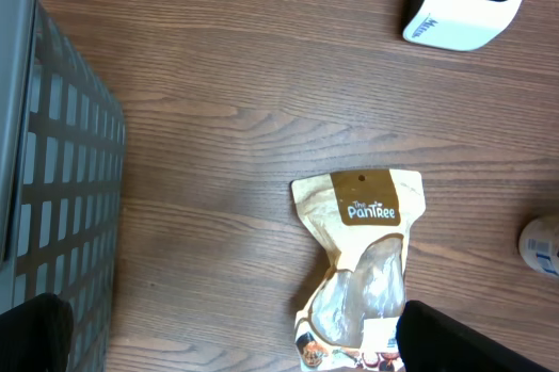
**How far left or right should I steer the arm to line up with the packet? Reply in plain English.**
5.4 in to the right or so.

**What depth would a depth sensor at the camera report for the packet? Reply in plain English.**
Looks like 14.7 in.

